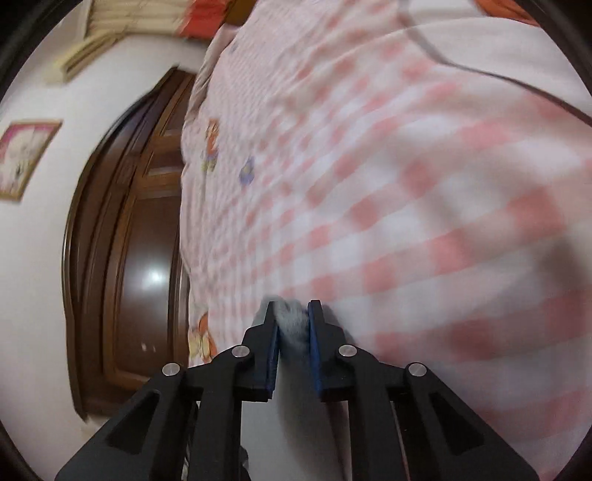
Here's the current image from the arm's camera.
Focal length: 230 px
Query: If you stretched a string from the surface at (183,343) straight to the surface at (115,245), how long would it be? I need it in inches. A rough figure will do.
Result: 18in
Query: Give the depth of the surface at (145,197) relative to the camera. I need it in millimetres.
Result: 737mm
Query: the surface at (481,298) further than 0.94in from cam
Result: yes
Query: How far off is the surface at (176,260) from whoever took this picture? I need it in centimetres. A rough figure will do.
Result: 66cm
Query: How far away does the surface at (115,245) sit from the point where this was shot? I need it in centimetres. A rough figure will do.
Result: 65cm
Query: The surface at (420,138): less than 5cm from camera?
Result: no
